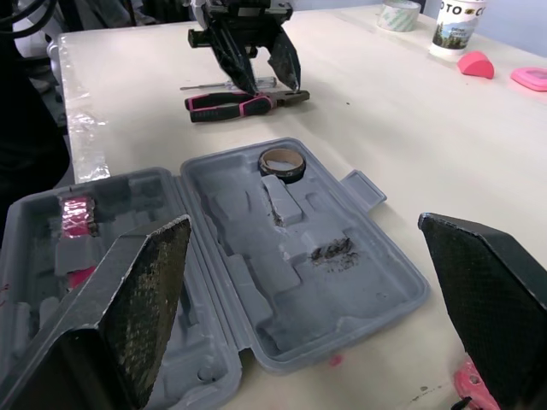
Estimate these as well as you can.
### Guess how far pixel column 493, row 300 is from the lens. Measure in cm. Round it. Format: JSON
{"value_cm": 7}

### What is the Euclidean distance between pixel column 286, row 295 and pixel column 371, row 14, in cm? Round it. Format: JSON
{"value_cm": 80}

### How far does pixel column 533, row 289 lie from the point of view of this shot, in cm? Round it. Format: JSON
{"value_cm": 6}

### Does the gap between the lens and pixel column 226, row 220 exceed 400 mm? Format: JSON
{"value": false}

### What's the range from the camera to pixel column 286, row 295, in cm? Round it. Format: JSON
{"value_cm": 22}

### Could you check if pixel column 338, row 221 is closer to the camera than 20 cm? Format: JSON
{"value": false}

